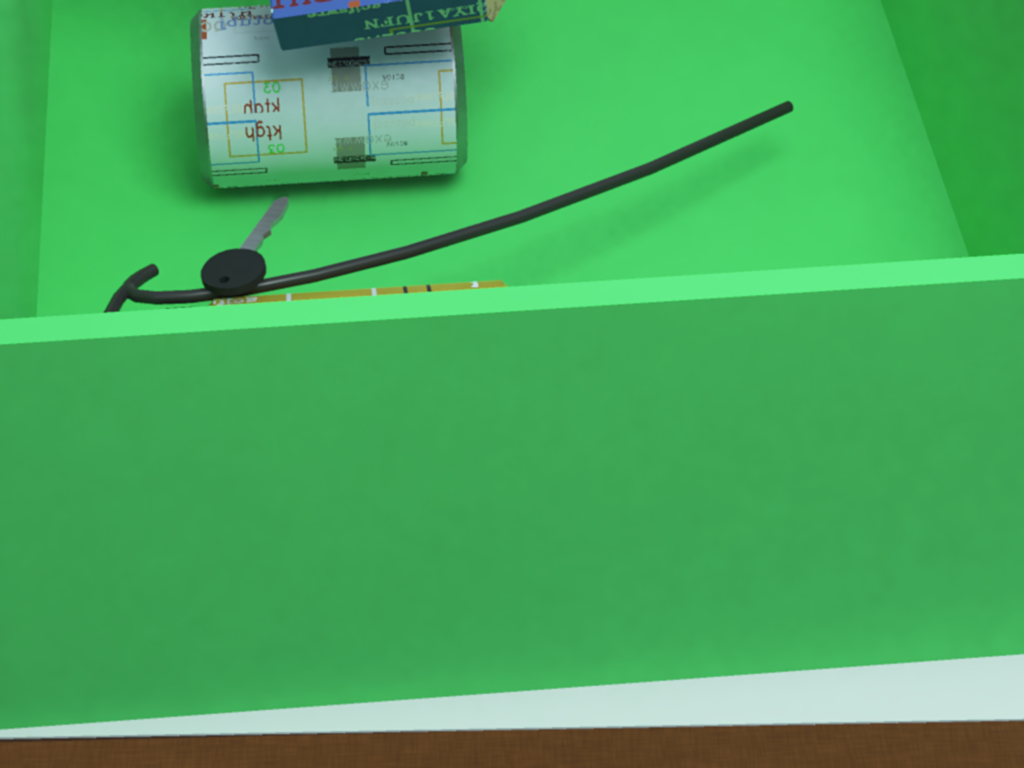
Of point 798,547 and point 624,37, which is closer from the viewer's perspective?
point 798,547

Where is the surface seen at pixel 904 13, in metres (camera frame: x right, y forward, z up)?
(0.172, 1.256, 0.163)

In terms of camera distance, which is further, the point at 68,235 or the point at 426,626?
the point at 68,235

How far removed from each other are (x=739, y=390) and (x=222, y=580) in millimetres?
181

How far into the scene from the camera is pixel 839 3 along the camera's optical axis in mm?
1303

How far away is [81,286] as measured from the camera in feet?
3.78

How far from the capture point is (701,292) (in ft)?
2.89

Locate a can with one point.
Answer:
(323, 103)

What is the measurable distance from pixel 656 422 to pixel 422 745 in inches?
37.72

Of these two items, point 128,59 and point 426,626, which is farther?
point 128,59

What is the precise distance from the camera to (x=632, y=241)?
3.844ft

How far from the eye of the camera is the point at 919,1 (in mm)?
1224

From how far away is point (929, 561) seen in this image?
96.4 centimetres

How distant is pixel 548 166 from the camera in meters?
1.21

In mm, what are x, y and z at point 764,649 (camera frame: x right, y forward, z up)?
(87, 985, -91)

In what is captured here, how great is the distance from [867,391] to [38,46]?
1.536ft

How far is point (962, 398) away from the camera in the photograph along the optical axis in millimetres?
917

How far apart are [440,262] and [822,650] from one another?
26.3 centimetres
